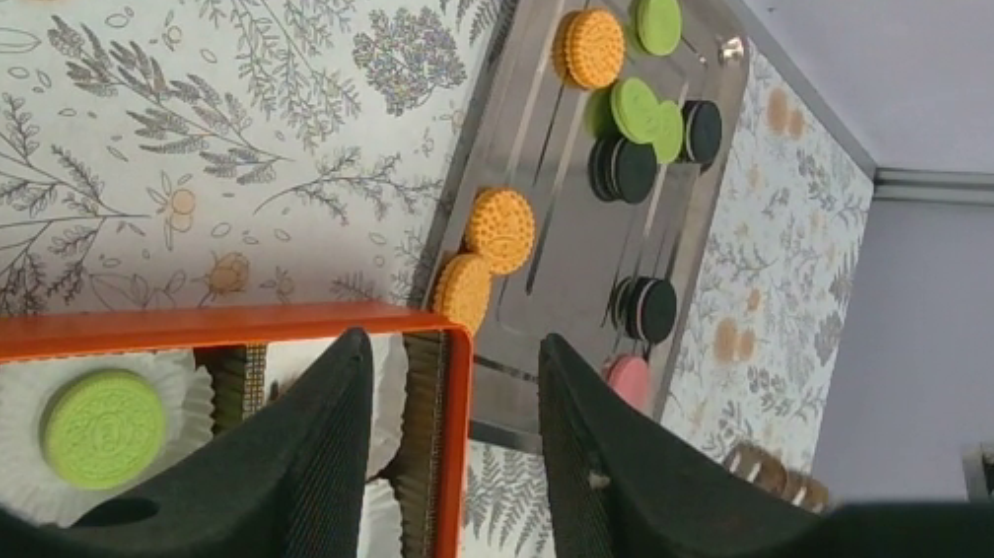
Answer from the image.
Q1. Coming at the orange cookie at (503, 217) from the side opposite the paper cup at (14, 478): is that the right or left in the camera image?
(1) right
(2) left
A1. (1)

Q2. Would cropping away the left half of this picture keep the paper cup in view?
(1) yes
(2) no
A2. (2)

Q3. Suppose someone insists the paper cup is not closer to the camera than the orange cookie. Are they wrong or right?
(1) wrong
(2) right
A3. (1)

Q4. For a time-of-flight sensor at the lens, would the paper cup or the orange cookie return its echo later? Select the paper cup or the orange cookie.
(1) the paper cup
(2) the orange cookie
A4. (2)

Q5. Viewed upside down, would the paper cup look higher in the photo than the orange cookie?
(1) yes
(2) no
A5. (1)

